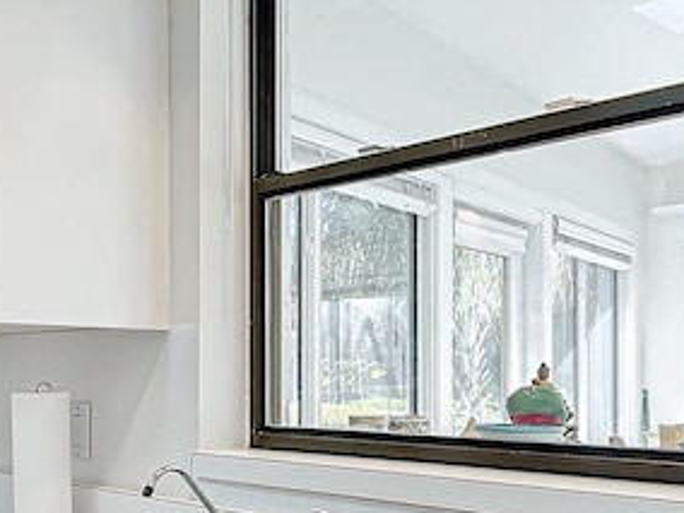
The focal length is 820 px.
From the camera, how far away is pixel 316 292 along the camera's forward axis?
1.72 metres

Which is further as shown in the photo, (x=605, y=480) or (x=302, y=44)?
(x=302, y=44)

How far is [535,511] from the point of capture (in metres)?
1.04

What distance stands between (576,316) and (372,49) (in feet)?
2.29

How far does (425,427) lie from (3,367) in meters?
1.10

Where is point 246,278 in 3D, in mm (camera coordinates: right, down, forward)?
(-189, 48, 1630)

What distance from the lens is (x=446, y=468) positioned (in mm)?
1230

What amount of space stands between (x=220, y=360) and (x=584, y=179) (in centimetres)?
73

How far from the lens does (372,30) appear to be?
173 centimetres

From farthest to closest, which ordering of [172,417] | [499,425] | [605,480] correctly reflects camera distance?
[172,417]
[499,425]
[605,480]

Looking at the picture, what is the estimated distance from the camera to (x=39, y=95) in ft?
4.81

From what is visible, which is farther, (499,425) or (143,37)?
(143,37)

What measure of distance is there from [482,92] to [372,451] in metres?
0.65

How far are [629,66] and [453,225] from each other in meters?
0.51

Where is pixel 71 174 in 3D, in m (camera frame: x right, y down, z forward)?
(-0.49, -0.14, 1.49)

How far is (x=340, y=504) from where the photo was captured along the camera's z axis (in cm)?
127

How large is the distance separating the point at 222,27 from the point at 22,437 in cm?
89

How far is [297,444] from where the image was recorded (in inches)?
58.4

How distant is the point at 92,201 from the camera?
1518 millimetres

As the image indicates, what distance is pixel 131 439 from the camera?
5.37ft

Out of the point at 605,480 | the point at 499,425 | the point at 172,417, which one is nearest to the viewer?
the point at 605,480

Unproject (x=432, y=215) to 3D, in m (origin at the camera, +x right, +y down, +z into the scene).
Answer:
(0.18, -0.08, 1.68)

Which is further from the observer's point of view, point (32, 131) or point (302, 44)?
point (302, 44)
